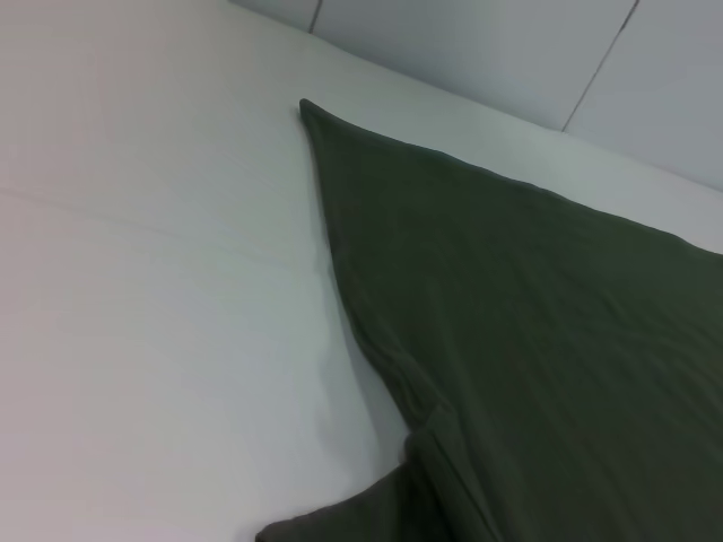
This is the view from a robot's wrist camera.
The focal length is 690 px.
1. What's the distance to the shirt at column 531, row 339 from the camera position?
It's 0.399 m away.
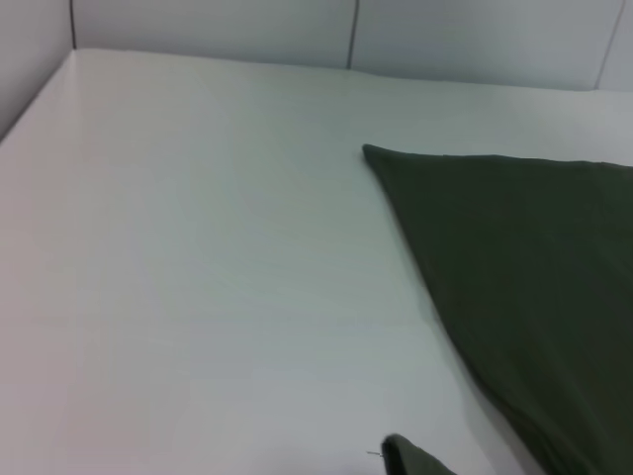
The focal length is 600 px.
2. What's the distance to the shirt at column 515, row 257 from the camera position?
It's 0.451 m away.
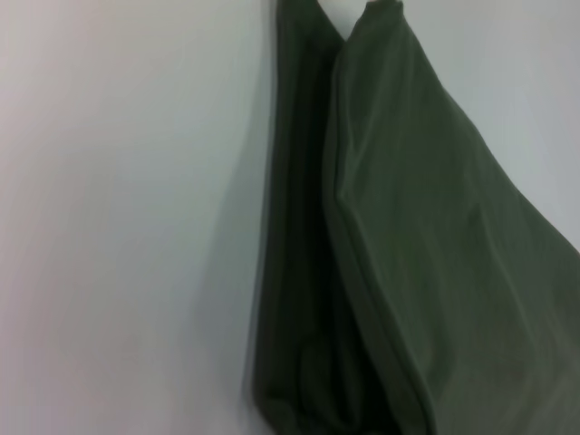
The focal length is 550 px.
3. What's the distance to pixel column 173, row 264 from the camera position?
It's 0.168 m away.
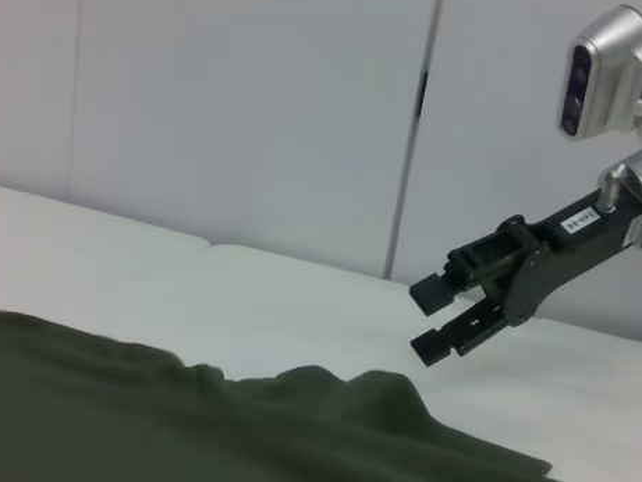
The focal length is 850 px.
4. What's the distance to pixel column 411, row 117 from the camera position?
It's 0.808 m away.
